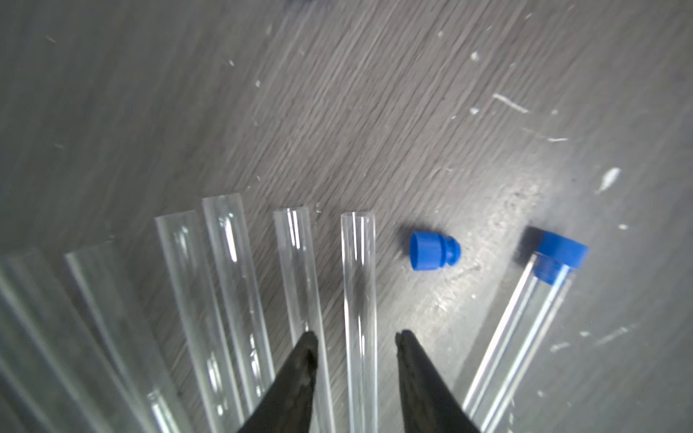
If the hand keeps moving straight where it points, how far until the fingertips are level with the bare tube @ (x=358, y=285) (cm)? approx. 3cm
